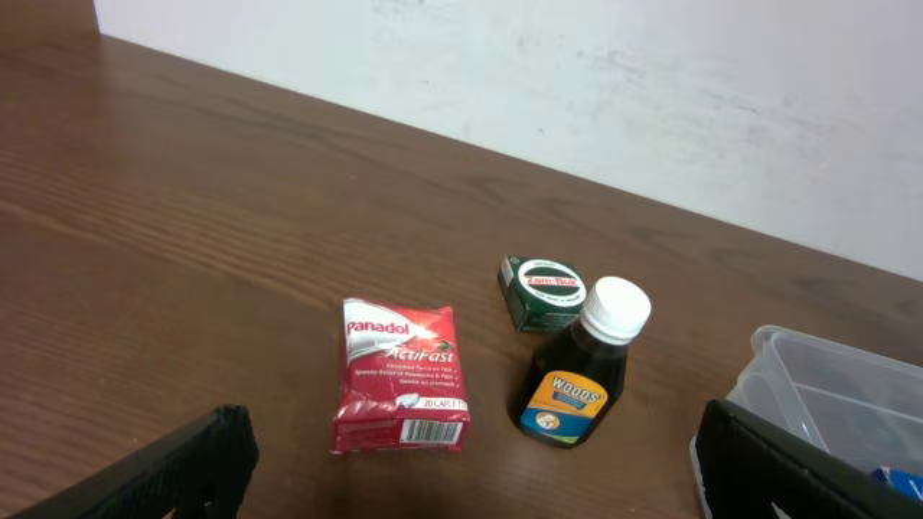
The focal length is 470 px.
Q: From the viewpoint of the camera, is the red Panadol pack to the right or left of the small green box seen at [542, 287]?
A: left
Q: To land on the red Panadol pack, should the small green box seen at [542, 287] move up or down on screen?
A: down
Q: The red Panadol pack stays put; to reach it, must the small green box seen at [542, 287] move farther from the camera or closer to it?
A: closer
